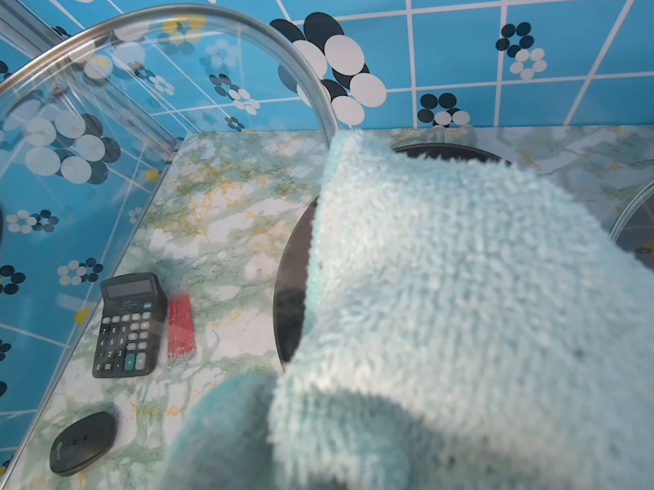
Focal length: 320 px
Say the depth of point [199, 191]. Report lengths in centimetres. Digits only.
64
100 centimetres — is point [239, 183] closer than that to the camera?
yes
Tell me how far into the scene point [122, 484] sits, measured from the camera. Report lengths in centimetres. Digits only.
44
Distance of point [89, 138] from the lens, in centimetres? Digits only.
68
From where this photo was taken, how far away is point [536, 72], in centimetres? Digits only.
36
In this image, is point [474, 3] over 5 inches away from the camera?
yes
